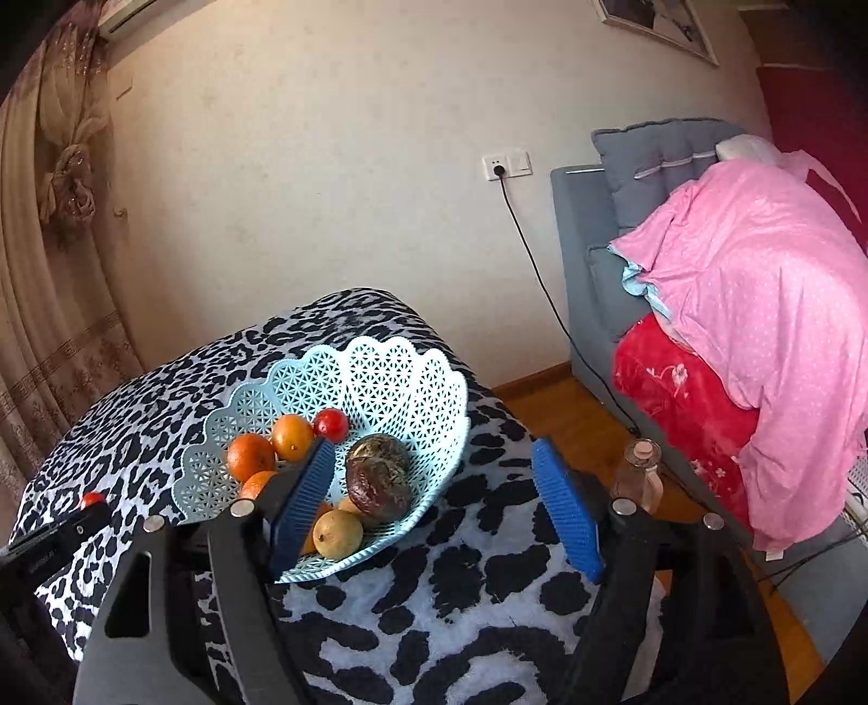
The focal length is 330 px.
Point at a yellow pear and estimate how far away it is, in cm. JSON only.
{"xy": [337, 534], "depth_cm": 14.7}
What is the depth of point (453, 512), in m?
0.182
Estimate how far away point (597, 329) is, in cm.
108.9
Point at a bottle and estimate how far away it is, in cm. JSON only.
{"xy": [643, 476], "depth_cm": 69.8}
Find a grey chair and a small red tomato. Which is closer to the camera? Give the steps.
Grey chair: at (597, 216), depth ≈ 98.6 cm
Small red tomato: at (331, 423), depth ≈ 24.9 cm
Depths: 24.9 < 98.6
Closer: small red tomato
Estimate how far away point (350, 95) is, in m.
0.802
